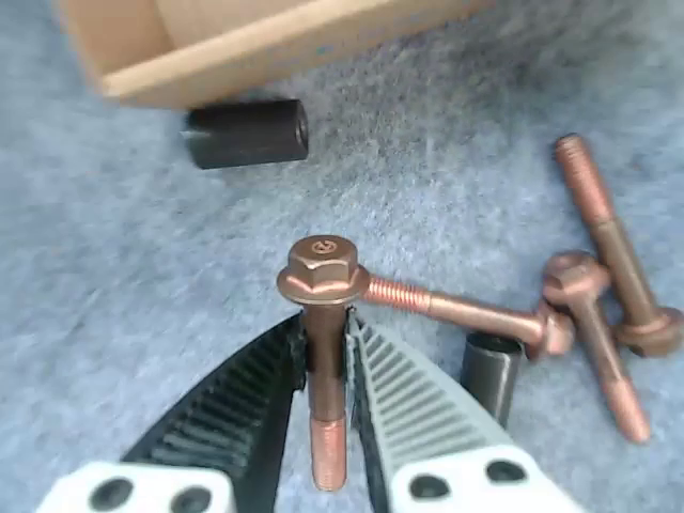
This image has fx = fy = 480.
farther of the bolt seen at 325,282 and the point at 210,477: the bolt seen at 325,282
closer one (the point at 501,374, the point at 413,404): the point at 413,404
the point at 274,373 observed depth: 10.8 centimeters
